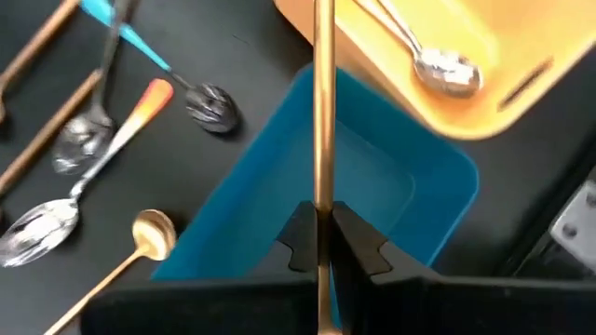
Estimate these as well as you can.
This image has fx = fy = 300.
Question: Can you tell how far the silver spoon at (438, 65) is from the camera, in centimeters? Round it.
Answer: 24 centimeters.

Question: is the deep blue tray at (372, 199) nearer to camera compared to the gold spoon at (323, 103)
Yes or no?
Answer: No.

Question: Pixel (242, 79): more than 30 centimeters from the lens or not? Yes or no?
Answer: No.

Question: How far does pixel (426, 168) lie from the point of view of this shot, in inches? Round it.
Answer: 9 inches.

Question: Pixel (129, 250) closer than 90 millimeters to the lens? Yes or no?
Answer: No.

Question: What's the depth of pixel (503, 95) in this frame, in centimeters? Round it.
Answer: 20 centimeters.

